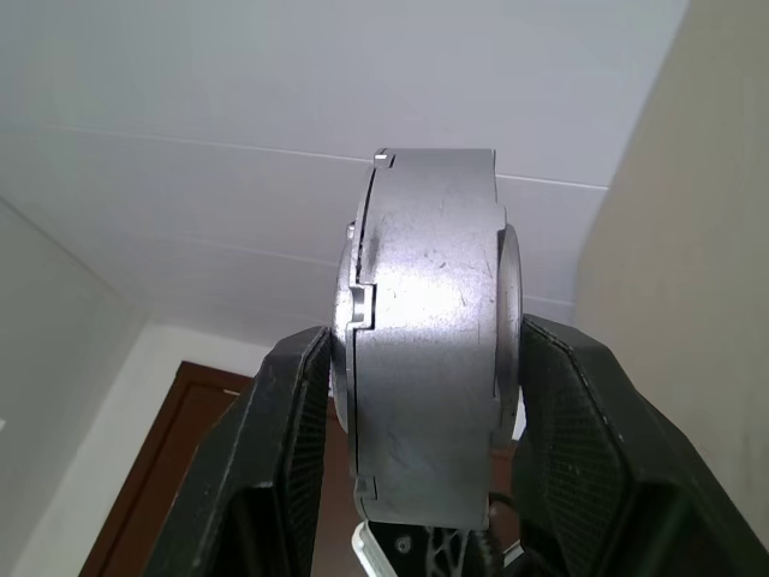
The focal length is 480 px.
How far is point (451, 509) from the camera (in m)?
0.101
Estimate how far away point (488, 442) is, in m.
0.093
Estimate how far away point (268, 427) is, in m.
0.067
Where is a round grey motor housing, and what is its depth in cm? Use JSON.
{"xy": [425, 350], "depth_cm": 9.2}
